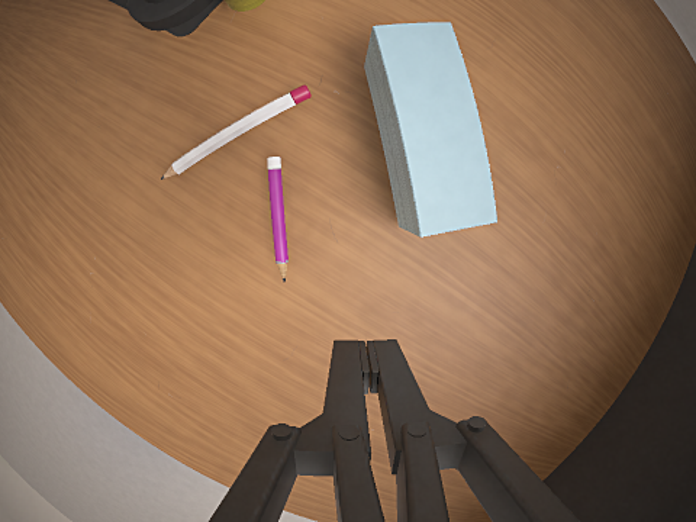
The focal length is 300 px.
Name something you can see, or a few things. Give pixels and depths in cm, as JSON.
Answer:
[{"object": "block", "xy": [429, 128], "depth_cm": 14.2}, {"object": "pen", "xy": [277, 213], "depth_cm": 19.7}, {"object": "pencil", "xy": [238, 129], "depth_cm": 18.3}]

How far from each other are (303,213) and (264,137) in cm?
6.2

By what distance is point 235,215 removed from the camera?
20.5 cm

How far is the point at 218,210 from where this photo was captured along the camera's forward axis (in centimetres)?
20.4

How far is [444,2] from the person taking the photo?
6.84 inches

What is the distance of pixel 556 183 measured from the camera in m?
0.21

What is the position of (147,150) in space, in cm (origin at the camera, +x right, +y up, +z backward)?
(-15.6, 8.7, -19.1)

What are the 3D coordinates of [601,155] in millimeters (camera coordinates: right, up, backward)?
(235, 97, -202)

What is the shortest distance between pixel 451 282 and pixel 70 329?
37.4 centimetres

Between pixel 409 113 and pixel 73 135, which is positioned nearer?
pixel 409 113

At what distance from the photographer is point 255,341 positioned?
225 mm

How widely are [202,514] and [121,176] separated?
194.4cm

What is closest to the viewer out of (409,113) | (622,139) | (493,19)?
(409,113)

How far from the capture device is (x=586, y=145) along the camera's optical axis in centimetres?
20.0

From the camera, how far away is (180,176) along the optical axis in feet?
0.65

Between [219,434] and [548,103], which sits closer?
[548,103]

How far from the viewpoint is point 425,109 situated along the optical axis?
139 millimetres

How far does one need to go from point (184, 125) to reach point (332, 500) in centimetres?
39.6
